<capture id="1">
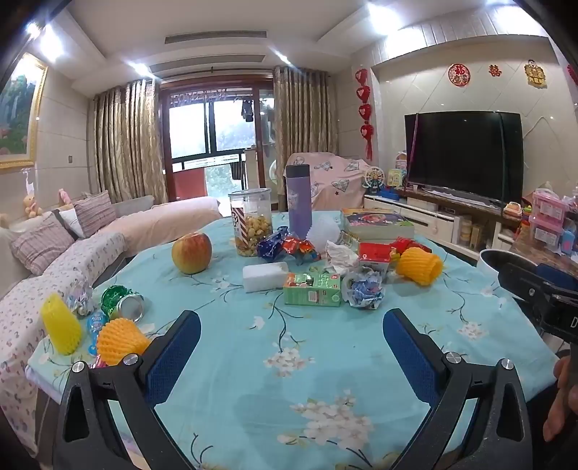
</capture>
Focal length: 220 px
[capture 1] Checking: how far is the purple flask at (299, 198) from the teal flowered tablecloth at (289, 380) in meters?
0.418
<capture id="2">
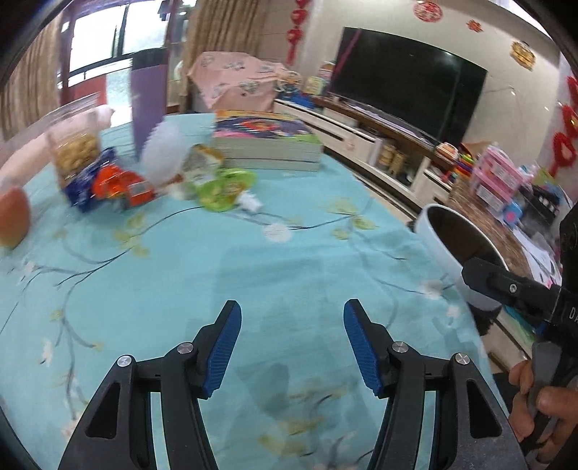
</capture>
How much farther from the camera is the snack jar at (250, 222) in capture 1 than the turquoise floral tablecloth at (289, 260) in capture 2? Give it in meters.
0.243
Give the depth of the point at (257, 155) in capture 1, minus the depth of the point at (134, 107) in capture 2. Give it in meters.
2.578
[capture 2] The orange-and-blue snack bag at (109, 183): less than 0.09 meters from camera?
no
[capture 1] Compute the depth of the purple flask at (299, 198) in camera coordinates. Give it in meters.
0.530
